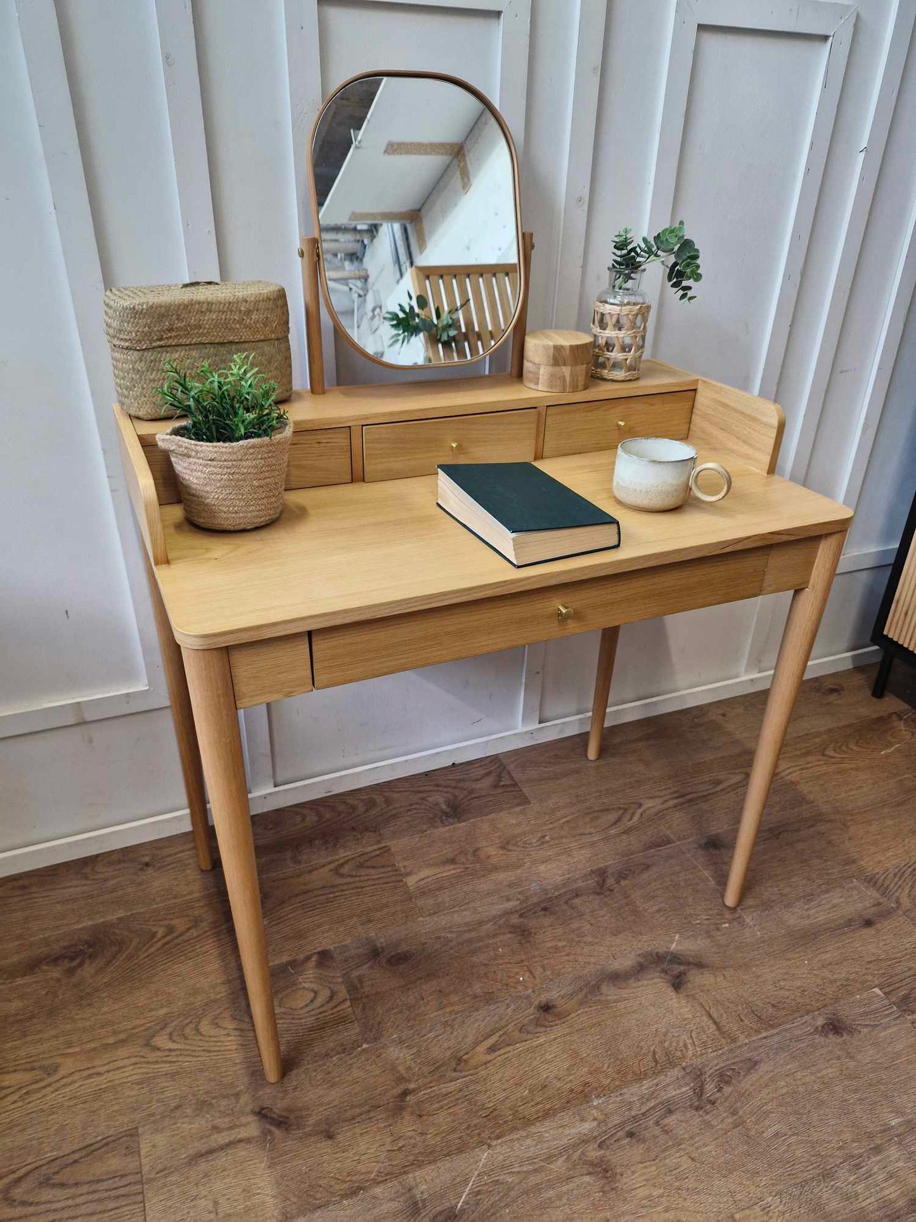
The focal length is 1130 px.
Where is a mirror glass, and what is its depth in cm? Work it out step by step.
Location: (416, 219)
Edges: (395, 75), (438, 363)
Size in pixels = √((438 - 395)² + (363 - 75)²) = 291 px
Real size ≈ 44.3 cm
Depth = focal length × real size / size in pixels = 1130 × 44.3 / 291 = 172.0 cm
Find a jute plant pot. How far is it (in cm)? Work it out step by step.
Location: (230, 478)
Edges: (175, 469), (283, 485)
Size in pixels = √((283 - 175)² + (485 - 469)²) = 109 px
Real size ≈ 14.0 cm
Depth = focal length × real size / size in pixels = 1130 × 14.0 / 109 = 145.1 cm
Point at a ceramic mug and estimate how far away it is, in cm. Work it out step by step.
Location: (661, 474)
Edges: (615, 469), (731, 481)
Size in pixels = √((731 - 615)² + (481 - 469)²) = 117 px
Real size ≈ 16.5 cm
Depth = focal length × real size / size in pixels = 1130 × 16.5 / 117 = 159.4 cm
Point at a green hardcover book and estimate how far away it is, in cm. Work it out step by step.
Location: (523, 511)
Edges: (440, 482), (618, 543)
Size in pixels = √((618 - 440)² + (543 - 482)²) = 188 px
Real size ≈ 25.0 cm
Depth = focal length × real size / size in pixels = 1130 × 25.0 / 188 = 150.3 cm
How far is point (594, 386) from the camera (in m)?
1.836
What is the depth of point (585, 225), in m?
1.931
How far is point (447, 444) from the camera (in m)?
1.746
